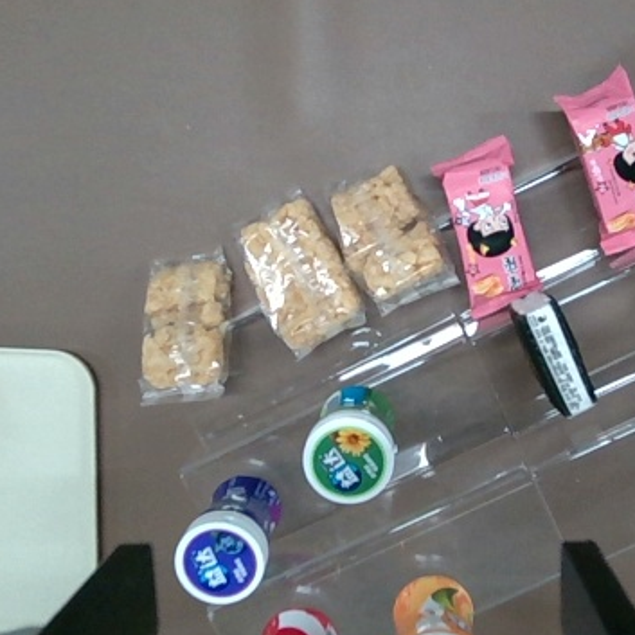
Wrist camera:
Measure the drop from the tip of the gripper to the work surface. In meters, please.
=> about 0.421 meters
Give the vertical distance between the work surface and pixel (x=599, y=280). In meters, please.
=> about 0.000 meters
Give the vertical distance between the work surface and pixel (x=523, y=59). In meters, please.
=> about 0.000 meters
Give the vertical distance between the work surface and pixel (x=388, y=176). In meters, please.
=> about 0.024 meters
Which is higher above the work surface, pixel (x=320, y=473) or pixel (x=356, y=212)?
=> pixel (x=320, y=473)
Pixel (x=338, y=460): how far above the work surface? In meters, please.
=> about 0.166 meters
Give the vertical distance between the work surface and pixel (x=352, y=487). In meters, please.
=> about 0.167 meters
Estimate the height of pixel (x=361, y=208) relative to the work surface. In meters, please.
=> about 0.032 meters
